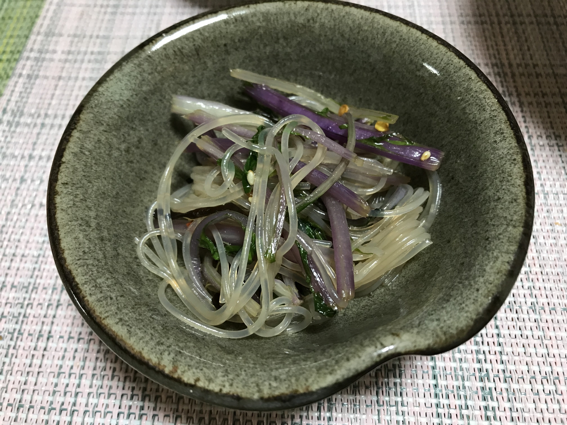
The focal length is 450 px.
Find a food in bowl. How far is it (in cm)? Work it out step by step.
Location: (284, 210)
Endpoints: (146, 267), (436, 149)
Size in pixels = sqrt((436 - 146)^2 + (267 - 149)^2) = 313 px
Actual size ≈ 8.2 cm
Distance from the camera = focal length * actual size / size in pixels = 450 * 8.2 / 313 = 11.8 cm
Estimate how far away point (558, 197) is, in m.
0.14
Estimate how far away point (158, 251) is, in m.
0.12
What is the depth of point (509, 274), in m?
0.09
